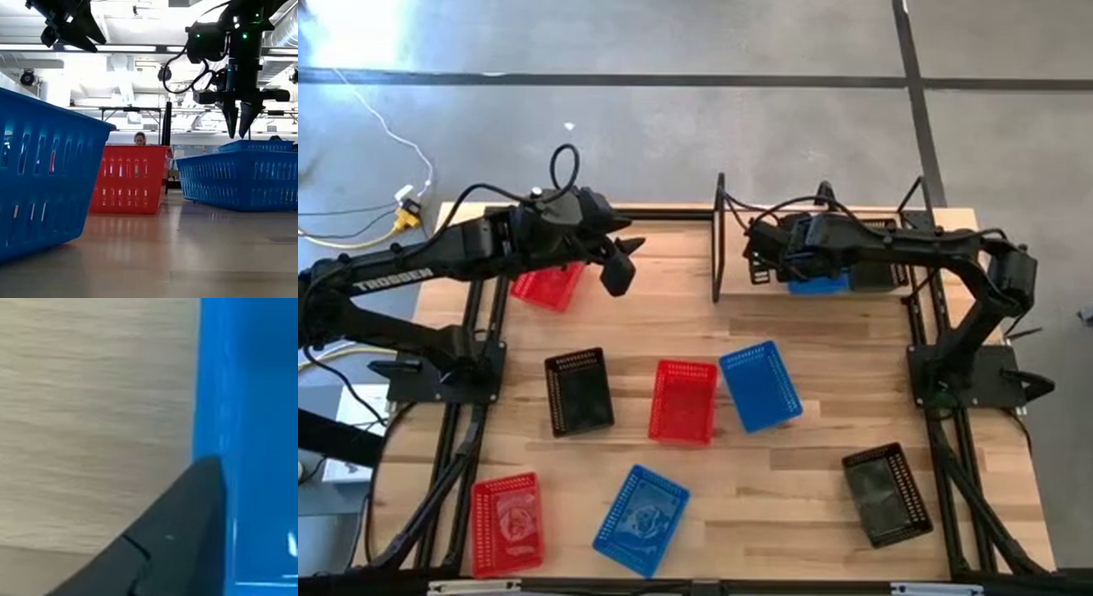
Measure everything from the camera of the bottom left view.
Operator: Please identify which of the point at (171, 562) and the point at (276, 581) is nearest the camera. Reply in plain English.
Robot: The point at (171, 562) is the nearer one.
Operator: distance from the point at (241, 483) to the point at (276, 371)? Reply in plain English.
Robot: Close to 3.4 cm.
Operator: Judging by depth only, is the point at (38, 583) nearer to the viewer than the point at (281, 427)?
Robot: No
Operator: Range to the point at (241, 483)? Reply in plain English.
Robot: Close to 17.6 cm.
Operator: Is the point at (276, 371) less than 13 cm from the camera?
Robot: No
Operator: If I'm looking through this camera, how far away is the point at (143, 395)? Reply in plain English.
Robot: 17.9 cm or so.
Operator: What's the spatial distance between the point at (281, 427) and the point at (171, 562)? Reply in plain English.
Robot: ~11.5 cm
